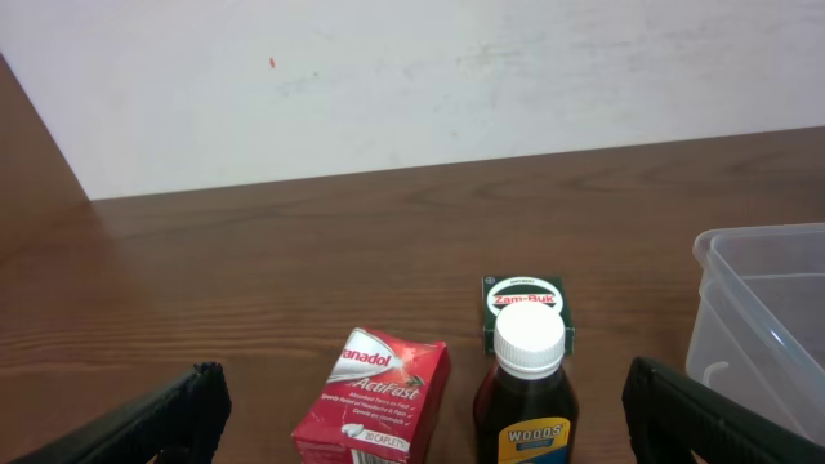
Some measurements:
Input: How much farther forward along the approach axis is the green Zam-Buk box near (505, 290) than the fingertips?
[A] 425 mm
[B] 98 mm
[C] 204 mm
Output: C
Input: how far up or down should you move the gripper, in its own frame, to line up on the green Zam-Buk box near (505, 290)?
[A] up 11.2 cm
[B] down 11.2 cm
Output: B
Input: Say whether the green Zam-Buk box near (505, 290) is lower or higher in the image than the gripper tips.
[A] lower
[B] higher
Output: B
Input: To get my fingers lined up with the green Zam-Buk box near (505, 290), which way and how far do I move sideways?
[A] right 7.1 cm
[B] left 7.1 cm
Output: A
